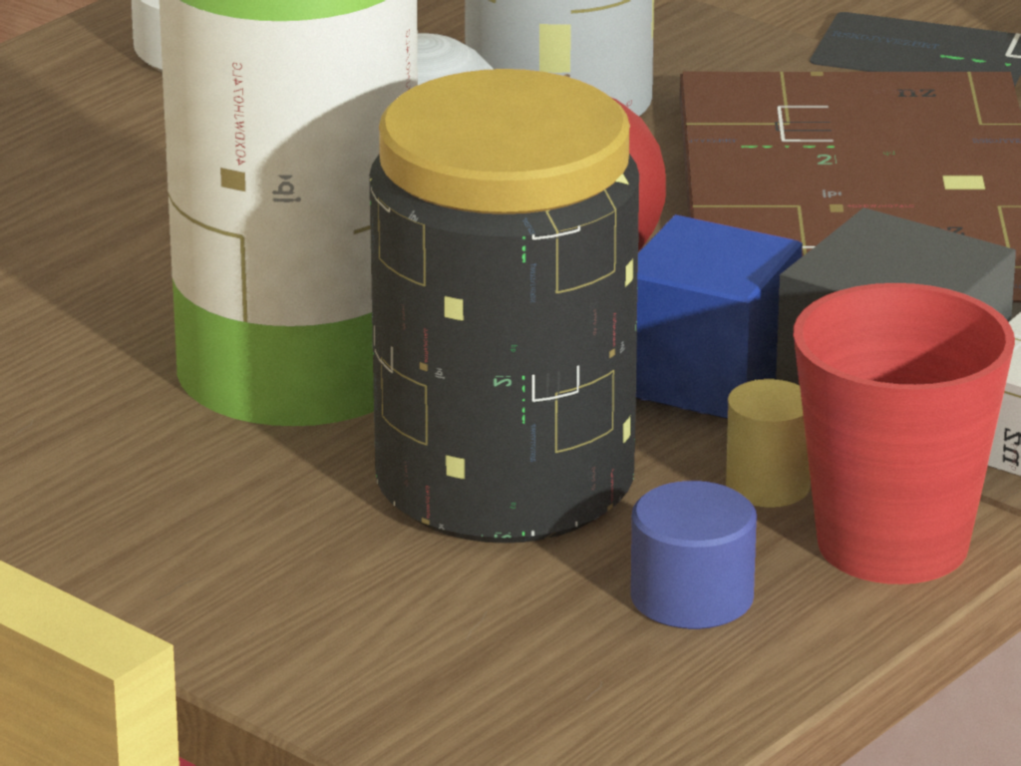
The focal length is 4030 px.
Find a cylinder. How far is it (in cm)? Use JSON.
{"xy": [767, 444], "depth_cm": 135.2}
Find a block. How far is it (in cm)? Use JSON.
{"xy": [708, 312], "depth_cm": 139.2}
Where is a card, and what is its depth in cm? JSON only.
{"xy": [915, 47], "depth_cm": 167.9}
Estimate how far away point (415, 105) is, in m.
1.32
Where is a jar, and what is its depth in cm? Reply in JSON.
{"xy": [505, 304], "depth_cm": 129.2}
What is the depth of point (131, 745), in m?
0.97
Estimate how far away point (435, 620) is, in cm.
130.2
